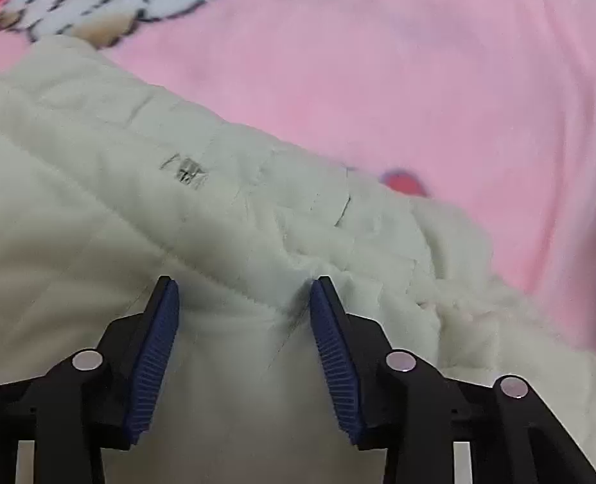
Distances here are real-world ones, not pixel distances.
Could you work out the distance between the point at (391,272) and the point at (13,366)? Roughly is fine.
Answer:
0.13 metres.
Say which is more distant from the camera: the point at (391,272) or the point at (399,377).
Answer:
The point at (391,272).
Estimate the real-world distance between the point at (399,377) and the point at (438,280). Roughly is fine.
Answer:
0.07 metres.
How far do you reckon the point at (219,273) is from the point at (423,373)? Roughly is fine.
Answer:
0.07 metres.
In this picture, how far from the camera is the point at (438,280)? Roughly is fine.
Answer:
0.14 metres.
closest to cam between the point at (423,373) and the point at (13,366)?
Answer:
The point at (423,373).
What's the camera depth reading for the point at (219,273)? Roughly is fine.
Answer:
0.12 metres.
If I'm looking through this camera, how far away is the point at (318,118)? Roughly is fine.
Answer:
0.22 metres.
